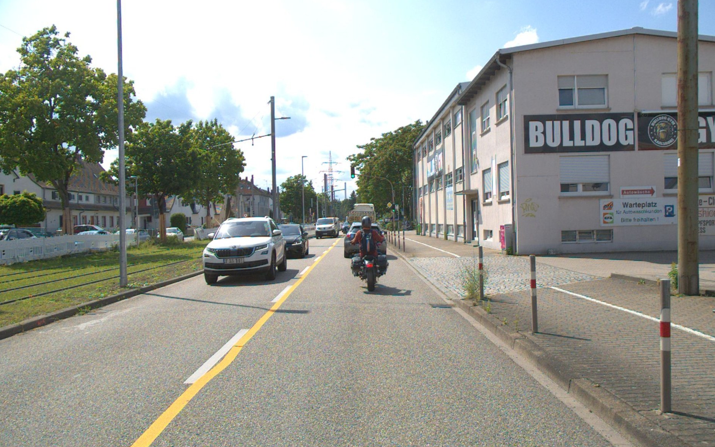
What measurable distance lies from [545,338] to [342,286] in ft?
25.8

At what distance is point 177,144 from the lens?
47761mm

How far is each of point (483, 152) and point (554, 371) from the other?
937 inches

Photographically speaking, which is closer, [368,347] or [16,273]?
[368,347]

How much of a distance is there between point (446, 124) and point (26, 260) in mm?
26213

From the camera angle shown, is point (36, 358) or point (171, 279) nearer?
point (36, 358)

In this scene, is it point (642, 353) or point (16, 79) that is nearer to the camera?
point (642, 353)

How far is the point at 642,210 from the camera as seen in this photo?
23.5 metres

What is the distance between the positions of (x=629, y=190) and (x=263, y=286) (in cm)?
1557

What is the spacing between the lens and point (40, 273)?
22780 millimetres

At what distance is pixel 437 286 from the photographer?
15.2 metres

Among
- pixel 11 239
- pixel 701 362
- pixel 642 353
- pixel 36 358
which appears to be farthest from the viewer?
pixel 11 239

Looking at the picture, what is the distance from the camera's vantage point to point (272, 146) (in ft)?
144

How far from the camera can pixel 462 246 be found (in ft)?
100

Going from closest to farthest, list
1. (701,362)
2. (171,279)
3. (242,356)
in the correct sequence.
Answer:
(701,362), (242,356), (171,279)

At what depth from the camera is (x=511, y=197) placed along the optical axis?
24.5m

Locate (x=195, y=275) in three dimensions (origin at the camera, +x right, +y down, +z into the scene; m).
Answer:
(-5.03, 1.52, 19.11)

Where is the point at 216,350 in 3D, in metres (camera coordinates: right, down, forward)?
(-1.69, 1.45, 7.39)

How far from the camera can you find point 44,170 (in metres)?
29.5

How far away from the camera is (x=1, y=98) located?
104ft

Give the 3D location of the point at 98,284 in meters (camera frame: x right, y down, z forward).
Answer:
(-7.28, 1.65, 17.37)

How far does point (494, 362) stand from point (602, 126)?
62.0 feet

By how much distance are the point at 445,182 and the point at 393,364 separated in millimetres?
35971
